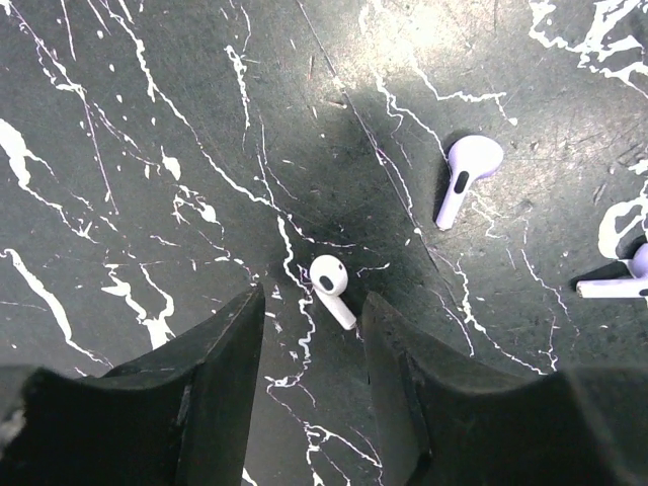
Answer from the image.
Teleop check — nudging the hand 2 cm forward, would it still be short of the white earbud @ <329, 277>?
Answer: no
Which direction, left or right, aligns the end effector with the small pale earbud @ <624, 288>?
Answer: right
